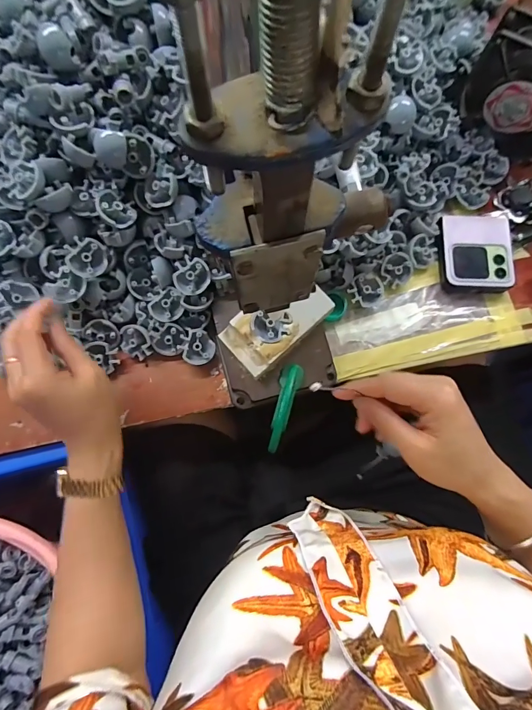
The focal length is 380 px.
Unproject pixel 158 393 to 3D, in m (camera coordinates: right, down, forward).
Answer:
(-0.119, 0.043, 0.424)

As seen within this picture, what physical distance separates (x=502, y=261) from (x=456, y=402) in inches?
9.94

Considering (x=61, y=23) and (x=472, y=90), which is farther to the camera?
(x=472, y=90)

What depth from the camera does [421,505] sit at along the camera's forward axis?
454 millimetres

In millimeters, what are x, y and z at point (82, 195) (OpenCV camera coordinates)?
(-185, -161, 386)

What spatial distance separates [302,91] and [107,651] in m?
0.417

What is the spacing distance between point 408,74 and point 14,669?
0.793 metres

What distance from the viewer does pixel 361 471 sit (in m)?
0.465

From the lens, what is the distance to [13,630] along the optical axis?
0.428 meters

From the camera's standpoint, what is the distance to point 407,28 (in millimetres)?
451

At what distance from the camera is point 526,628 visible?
0.215 metres

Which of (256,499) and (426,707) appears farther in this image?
(256,499)

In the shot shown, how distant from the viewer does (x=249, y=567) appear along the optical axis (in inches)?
10.77

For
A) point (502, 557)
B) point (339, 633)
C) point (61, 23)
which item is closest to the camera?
point (339, 633)

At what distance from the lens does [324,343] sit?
0.402 m

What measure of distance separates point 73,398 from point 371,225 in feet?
0.858

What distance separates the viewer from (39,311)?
12.25 inches

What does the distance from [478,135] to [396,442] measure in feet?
1.381

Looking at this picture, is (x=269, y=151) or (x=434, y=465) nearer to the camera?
(x=269, y=151)

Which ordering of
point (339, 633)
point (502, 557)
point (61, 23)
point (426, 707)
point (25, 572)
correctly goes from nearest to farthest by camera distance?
point (426, 707) < point (339, 633) < point (502, 557) < point (61, 23) < point (25, 572)

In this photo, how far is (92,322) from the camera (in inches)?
16.31

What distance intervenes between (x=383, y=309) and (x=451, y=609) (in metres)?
0.297

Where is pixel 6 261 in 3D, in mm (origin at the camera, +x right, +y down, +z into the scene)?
(-274, -99, 403)
